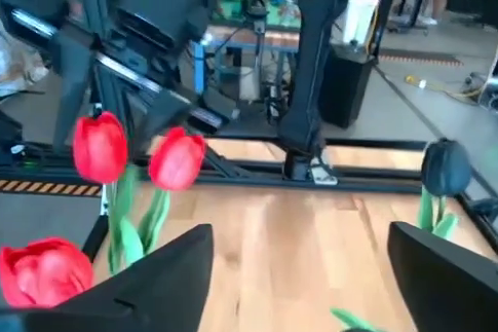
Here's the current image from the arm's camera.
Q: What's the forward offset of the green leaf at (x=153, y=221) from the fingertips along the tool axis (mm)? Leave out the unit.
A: 142
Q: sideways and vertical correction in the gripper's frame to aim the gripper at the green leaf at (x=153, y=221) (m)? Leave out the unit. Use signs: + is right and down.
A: (-0.100, 0.067)
